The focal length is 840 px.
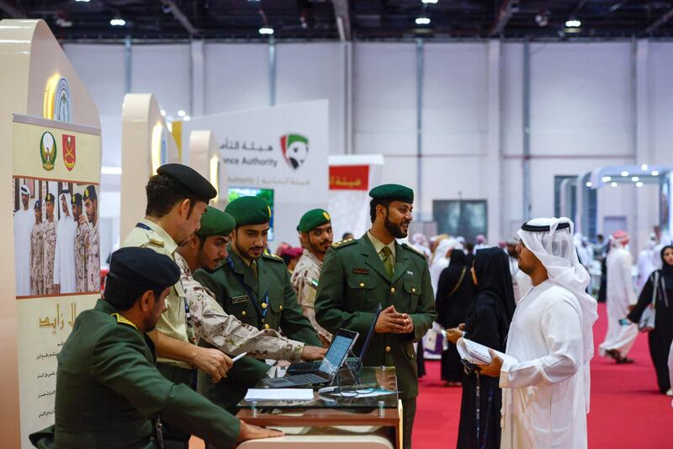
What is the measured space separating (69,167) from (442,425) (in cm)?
370

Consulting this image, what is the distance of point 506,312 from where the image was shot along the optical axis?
15.6 ft

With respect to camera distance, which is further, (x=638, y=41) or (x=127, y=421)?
(x=638, y=41)

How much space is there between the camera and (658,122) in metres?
20.2

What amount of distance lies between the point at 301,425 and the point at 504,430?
4.45ft

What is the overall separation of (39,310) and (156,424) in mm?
1486

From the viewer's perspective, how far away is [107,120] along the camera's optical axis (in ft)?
41.0

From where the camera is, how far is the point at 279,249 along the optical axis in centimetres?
847

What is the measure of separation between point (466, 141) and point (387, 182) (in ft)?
8.05

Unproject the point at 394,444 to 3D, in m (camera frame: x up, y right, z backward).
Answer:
(-0.63, 0.16, -2.39)

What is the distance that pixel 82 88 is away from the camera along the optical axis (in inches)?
198

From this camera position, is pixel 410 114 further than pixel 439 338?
Yes

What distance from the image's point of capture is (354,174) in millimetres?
14570

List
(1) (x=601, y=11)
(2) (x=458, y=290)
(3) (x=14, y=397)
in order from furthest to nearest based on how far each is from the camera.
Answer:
(1) (x=601, y=11)
(2) (x=458, y=290)
(3) (x=14, y=397)

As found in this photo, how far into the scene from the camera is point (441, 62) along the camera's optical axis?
20.4 meters

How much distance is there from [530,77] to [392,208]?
17557 millimetres

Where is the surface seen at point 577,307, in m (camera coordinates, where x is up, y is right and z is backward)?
(-0.31, 0.90, -3.13)

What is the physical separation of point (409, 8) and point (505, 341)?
16089 mm

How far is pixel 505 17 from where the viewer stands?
18.5 meters

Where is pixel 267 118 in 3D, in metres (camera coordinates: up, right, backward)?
(1.38, -0.89, -10.93)

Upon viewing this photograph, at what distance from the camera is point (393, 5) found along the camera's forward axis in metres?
19.6

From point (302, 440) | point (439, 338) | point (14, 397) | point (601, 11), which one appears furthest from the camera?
point (601, 11)

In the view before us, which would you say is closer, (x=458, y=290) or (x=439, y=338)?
(x=458, y=290)
